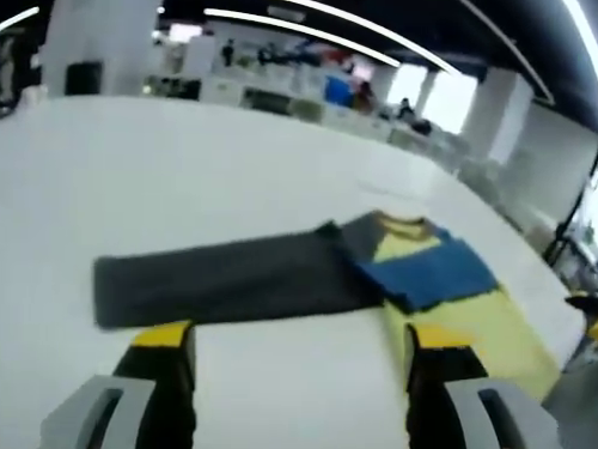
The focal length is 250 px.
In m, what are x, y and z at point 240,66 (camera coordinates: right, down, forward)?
(-1.416, -3.836, 5.236)

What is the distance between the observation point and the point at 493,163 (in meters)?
3.22

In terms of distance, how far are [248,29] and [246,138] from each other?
674.6cm

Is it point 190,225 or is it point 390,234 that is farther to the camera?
point 390,234

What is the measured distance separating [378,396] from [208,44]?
8.305 feet

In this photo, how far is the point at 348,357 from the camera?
0.21 metres

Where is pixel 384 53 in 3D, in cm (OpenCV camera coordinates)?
(238.8, -473.9, 563.0)

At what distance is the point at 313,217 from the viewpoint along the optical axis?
40.9 centimetres

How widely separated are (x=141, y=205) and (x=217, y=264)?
0.501ft

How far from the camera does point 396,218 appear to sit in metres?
0.47

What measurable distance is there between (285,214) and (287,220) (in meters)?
0.01

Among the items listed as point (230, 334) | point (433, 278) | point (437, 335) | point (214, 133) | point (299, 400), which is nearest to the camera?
point (437, 335)

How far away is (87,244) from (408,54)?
7.12 m

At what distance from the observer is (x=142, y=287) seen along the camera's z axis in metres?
0.21

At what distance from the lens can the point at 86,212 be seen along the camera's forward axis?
25.5 cm

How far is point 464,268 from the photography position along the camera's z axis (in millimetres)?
380

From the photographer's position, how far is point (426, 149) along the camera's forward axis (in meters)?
2.24

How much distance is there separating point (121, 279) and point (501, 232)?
3.233ft

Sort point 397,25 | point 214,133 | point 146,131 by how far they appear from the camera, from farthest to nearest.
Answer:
1. point 397,25
2. point 214,133
3. point 146,131

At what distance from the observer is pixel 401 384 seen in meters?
0.20

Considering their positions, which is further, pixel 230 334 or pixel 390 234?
pixel 390 234

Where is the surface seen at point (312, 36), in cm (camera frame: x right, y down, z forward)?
(37.1, -501.5, 546.4)

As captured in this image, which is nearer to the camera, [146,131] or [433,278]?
[433,278]
